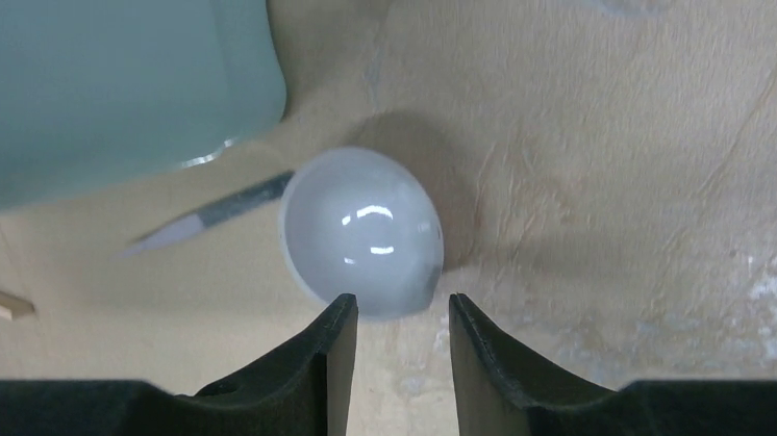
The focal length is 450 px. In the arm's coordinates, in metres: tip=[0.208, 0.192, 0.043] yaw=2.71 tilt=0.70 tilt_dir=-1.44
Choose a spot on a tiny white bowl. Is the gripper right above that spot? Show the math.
Tiny white bowl: pixel (365, 231)
Spot straight below the gripper: (421, 286)
Error right in the image ≈ -0.022 m
Error up in the image ≈ 0.017 m
Image right, in the arm's axes = (cos(yaw), sin(yaw)) = (cos(2.71), sin(2.71)) = (-0.908, 0.418)
Image up, in the arm's axes = (-sin(yaw), cos(yaw)) = (-0.418, -0.908)
Move = error right × image right + error up × image up = -0.022 × (-0.908, 0.418) + 0.017 × (-0.418, -0.908) = (0.013, -0.025) m
Goal = tip + move = (0.208, 0.192) + (0.013, -0.025) = (0.221, 0.167) m
Distance to move = √(0.013² + (-0.025)²) = 0.028 m
Lined up (within 0.02 m)? 0.028 ≥ 0.02, so no
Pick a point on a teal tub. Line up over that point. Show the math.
Teal tub: pixel (93, 84)
Spot straight below the gripper: (421, 286)
Error right in the image ≈ -0.052 m
Error up in the image ≈ 0.067 m
Image right, in the arm's axes = (cos(yaw), sin(yaw)) = (cos(2.71), sin(2.71)) = (-0.908, 0.418)
Image up, in the arm's axes = (-sin(yaw), cos(yaw)) = (-0.418, -0.908)
Move = error right × image right + error up × image up = -0.052 × (-0.908, 0.418) + 0.067 × (-0.418, -0.908) = (0.019, -0.083) m
Goal = tip + move = (0.208, 0.192) + (0.019, -0.083) = (0.227, 0.109) m
Distance to move = √(0.019² + (-0.083)²) = 0.085 m
Lined up already (within 0.02 m)? 0.085 ≥ 0.02, so no
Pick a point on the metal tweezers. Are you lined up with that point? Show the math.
Metal tweezers: pixel (219, 214)
Spot straight below the gripper: (421, 286)
Error right in the image ≈ -0.108 m
Error up in the image ≈ 0.013 m
Image right, in the arm's axes = (cos(yaw), sin(yaw)) = (cos(2.71), sin(2.71)) = (-0.908, 0.418)
Image up, in the arm's axes = (-sin(yaw), cos(yaw)) = (-0.418, -0.908)
Move = error right × image right + error up × image up = -0.108 × (-0.908, 0.418) + 0.013 × (-0.418, -0.908) = (0.093, -0.057) m
Goal = tip + move = (0.208, 0.192) + (0.093, -0.057) = (0.301, 0.135) m
Distance to move = √(0.093² + (-0.057)²) = 0.109 m
Lined up (within 0.02 m)? 0.109 ≥ 0.02, so no
